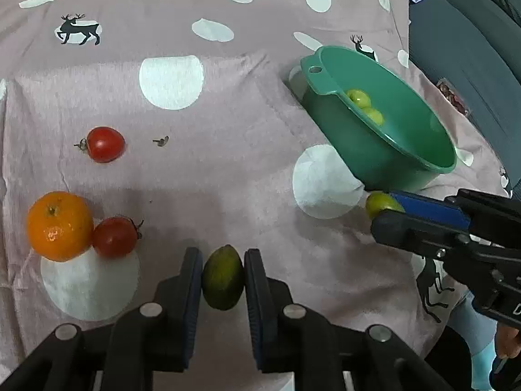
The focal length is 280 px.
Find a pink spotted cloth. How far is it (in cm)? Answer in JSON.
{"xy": [226, 171], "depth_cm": 23.1}
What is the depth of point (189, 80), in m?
0.27
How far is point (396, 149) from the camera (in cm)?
20.0
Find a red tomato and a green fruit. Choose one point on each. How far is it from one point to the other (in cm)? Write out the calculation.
Red tomato: at (115, 236), depth: about 15.5 cm
Green fruit: at (222, 277), depth: about 10.9 cm
Offset across the image: about 6.5 cm
Depth offset = 15.5 - 10.9 = 4.6 cm
Distance = sqrt(offset across the image^2 + depth offset^2) = sqrt(6.5^2 + 4.6^2) = 8.0 cm
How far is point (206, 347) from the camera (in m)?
0.15
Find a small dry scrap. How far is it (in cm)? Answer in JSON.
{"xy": [160, 141], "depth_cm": 23.1}
